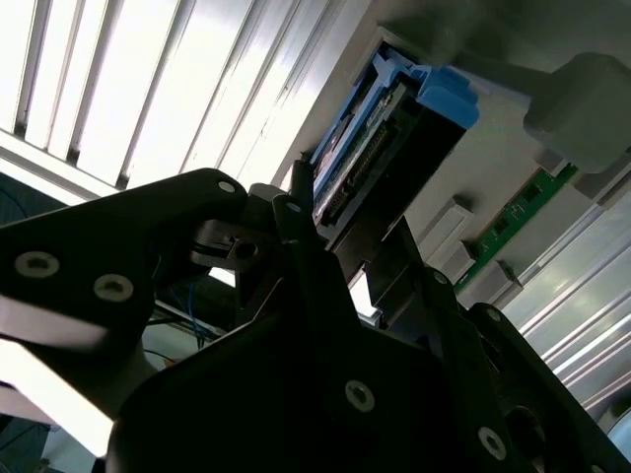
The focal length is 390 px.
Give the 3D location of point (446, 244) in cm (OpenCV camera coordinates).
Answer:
(9.7, 0.8, 28.8)

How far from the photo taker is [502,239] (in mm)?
269

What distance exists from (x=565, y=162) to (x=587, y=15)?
83 mm

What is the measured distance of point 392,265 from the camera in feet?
0.453

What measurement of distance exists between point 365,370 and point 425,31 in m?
0.224

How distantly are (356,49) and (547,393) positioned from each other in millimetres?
213

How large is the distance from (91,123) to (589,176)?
13.76 inches

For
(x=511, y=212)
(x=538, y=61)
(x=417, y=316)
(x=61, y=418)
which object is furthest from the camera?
(x=511, y=212)

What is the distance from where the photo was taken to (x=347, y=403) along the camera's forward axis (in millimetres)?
63

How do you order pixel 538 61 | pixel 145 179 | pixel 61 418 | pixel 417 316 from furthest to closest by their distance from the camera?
1. pixel 145 179
2. pixel 538 61
3. pixel 417 316
4. pixel 61 418

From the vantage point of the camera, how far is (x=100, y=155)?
29.2cm

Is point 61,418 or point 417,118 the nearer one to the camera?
point 61,418

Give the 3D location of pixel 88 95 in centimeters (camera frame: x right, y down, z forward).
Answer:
(-15.8, -9.7, 27.0)

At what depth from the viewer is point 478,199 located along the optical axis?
0.278m

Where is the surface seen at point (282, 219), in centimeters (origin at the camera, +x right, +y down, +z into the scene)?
(-0.9, -0.4, 11.3)

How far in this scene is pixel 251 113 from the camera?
269mm

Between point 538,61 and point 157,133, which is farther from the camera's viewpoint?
point 157,133

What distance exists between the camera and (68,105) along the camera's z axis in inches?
10.81

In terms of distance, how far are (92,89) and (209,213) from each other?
231 millimetres

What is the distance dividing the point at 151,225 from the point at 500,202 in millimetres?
258

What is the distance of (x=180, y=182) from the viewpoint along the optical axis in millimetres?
102

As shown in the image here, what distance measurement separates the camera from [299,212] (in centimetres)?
12.2

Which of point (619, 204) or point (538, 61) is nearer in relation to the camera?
point (538, 61)
